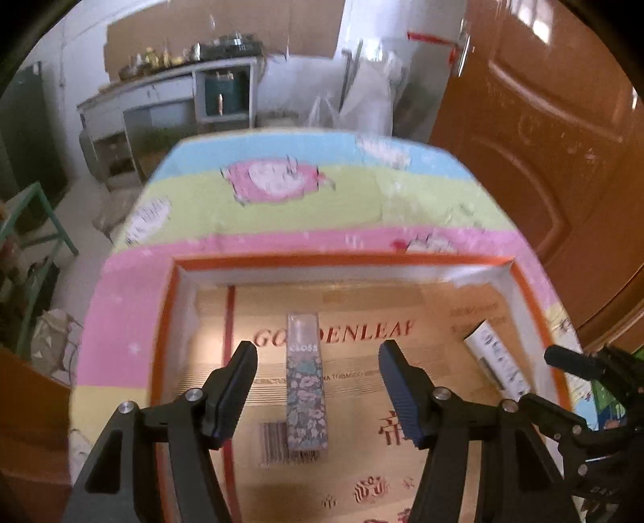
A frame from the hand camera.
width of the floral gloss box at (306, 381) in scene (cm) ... 2
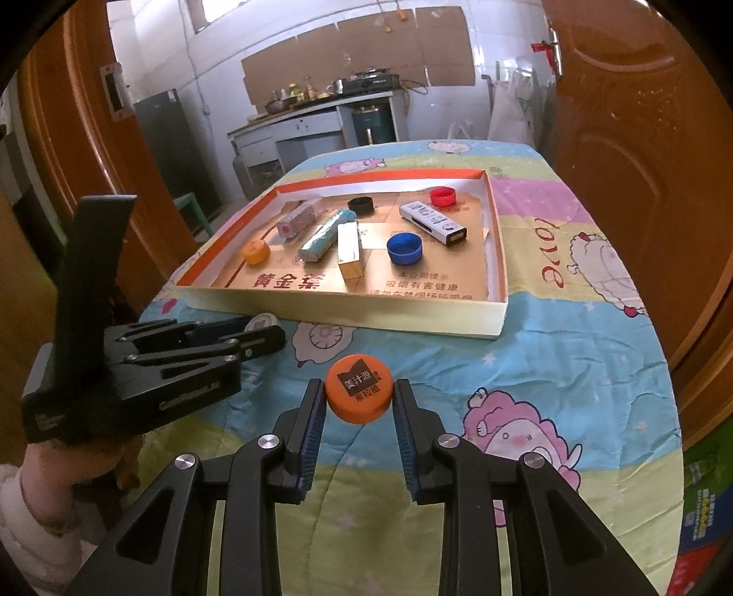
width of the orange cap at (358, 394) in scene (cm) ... 3
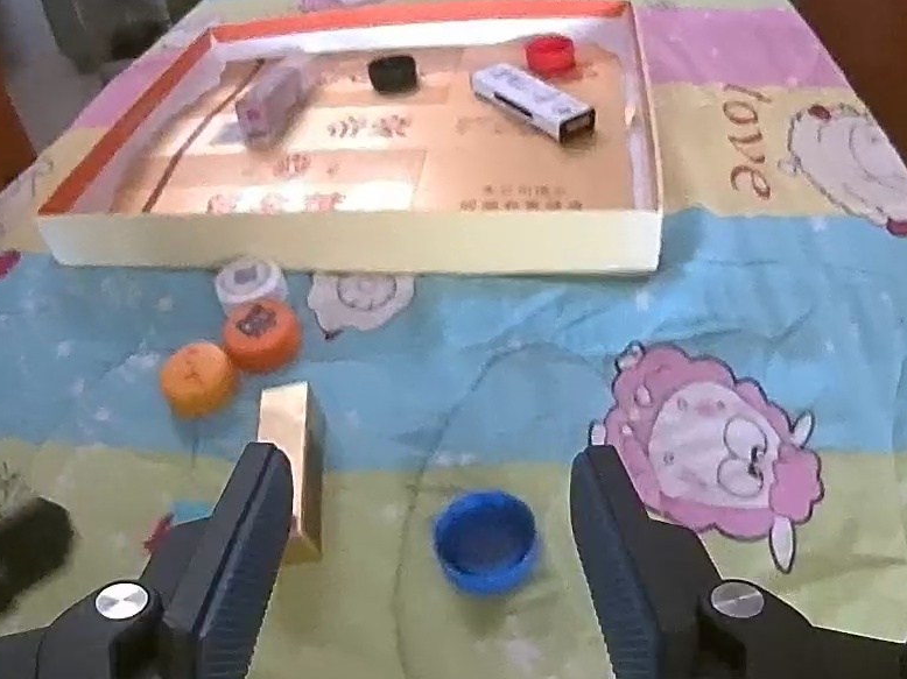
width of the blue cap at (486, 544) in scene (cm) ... 3
